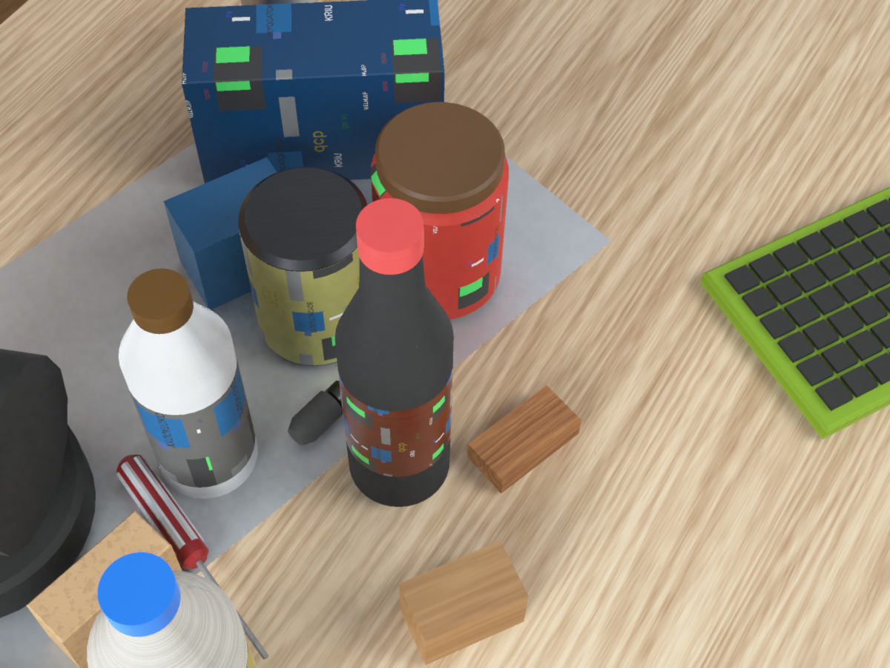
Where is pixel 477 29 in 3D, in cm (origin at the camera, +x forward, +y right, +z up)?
(95.8, 2.4, 22.6)

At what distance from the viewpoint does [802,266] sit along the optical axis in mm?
829

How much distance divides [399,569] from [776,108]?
0.438 m

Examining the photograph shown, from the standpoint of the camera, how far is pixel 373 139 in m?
0.845

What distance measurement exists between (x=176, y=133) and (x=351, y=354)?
1.111 feet

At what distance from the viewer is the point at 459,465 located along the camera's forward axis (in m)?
0.765

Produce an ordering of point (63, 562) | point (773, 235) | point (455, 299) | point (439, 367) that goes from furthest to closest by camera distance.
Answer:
point (773, 235)
point (455, 299)
point (63, 562)
point (439, 367)

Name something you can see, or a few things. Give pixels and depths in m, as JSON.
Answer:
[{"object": "block", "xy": [523, 439], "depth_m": 0.756}, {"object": "can", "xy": [302, 259], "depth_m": 0.709}]

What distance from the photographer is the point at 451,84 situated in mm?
929

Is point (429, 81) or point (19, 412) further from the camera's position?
point (429, 81)

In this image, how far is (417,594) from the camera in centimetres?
68.1

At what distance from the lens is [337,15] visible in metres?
0.822

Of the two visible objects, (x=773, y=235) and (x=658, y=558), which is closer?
(x=658, y=558)

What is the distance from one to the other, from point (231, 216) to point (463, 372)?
0.171m

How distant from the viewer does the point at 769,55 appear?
37.31 inches

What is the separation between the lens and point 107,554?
0.681 m

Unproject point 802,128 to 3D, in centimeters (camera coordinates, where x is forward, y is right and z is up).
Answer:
(91.0, 25.3, 14.5)

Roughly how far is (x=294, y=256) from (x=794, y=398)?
0.317 metres
